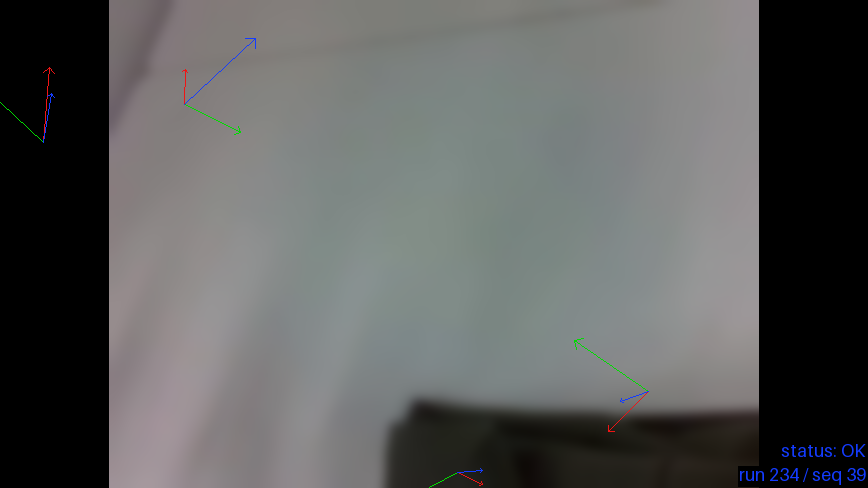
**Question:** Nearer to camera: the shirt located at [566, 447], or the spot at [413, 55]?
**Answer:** The shirt located at [566, 447] is closer to the camera.

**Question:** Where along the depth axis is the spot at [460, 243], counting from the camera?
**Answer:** Roughly 15.7 inches.

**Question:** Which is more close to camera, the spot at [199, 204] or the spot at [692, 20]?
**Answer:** The spot at [692, 20], I think.

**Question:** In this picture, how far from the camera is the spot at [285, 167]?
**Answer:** Around 21.3 inches.

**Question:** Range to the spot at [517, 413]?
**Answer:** Around 13.1 inches.

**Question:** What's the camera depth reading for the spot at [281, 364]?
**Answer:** The spot at [281, 364] sits about 17.4 inches away.

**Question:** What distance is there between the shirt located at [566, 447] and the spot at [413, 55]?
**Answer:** That's roughly 13.1 inches.

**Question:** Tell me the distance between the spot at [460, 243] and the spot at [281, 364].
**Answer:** Approximately 6.3 inches.

